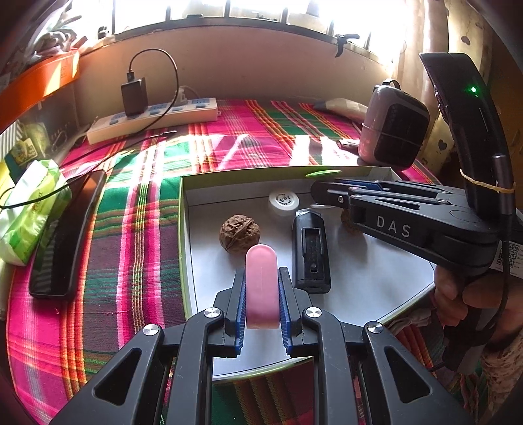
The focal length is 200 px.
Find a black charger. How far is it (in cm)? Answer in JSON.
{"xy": [134, 97], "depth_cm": 24.5}
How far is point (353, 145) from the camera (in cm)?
30.2
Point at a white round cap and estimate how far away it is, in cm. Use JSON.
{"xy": [283, 200], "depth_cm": 16.9}
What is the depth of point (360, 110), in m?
0.386
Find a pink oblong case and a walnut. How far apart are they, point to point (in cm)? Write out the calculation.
Pink oblong case: at (261, 288), depth ≈ 10.3 cm
Walnut: at (239, 233), depth ≈ 13.7 cm
Offset in the image plane ≈ 3.1 cm
Depth offset = 13.7 - 10.3 = 3.4 cm
Distance = sqrt(offset in the image plane^2 + depth offset^2) = sqrt(3.1^2 + 3.4^2) = 4.6 cm
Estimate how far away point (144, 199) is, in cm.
17.8
